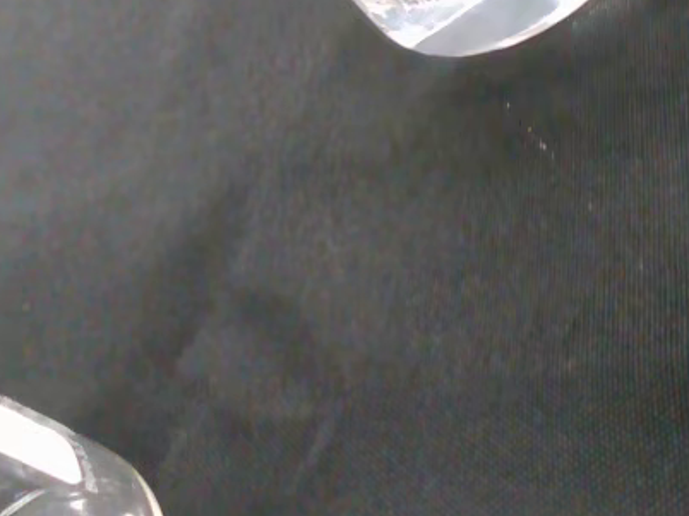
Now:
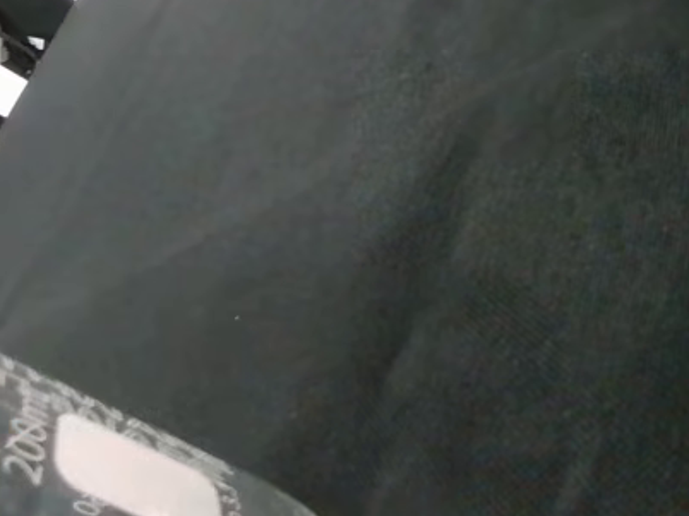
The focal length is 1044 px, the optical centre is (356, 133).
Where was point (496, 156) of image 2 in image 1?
[263, 199]
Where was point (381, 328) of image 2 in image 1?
[170, 322]
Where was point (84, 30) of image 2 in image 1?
out of view
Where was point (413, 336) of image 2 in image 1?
[199, 331]
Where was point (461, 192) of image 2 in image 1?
[236, 224]
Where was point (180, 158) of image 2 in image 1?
out of view
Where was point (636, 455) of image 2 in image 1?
[365, 417]
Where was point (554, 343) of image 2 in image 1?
[310, 343]
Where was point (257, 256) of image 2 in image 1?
[42, 252]
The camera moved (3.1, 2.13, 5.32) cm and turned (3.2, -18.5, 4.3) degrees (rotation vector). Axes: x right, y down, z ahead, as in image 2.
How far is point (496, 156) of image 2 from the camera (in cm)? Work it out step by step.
In image 1: (263, 199)
Lens distortion: small
With the camera's turn undone = (263, 199) rotated by (-3.2, 18.5, -4.3) degrees = (613, 255)
Disparity in x = 613 - 496 = 117 px
Pixels from centre = 613 - 356 = 257 px
Depth = (focal length * move right - pixels from centre * move ahead) / disparity = (1044 * 3.1 - 257 * 5.32) / 117 = (3236.4 - 1367.24) / 117 = 1869.16 / 117 = 16.0 cm
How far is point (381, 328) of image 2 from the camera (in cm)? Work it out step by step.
In image 1: (170, 322)
Lens distortion: small
With the camera's turn undone = (170, 322) rotated by (-3.2, 18.5, -4.3) degrees = (527, 384)
Disparity in x = 527 - 381 = 146 px
Pixels from centre = 527 - 356 = 171 px
Depth = (focal length * move right - pixels from centre * move ahead) / disparity = (1044 * 3.1 - 171 * 5.32) / 146 = (3236.4 - 909.72) / 146 = 2326.68 / 146 = 15.9 cm
